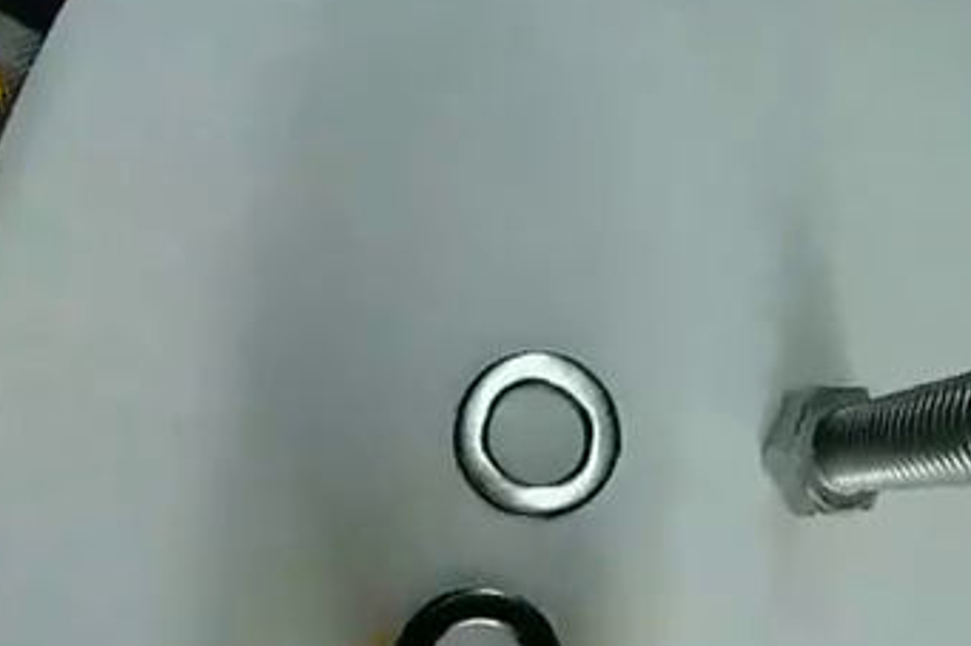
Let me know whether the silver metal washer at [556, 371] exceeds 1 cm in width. Yes.
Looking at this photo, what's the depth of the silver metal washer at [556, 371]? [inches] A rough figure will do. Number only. 5
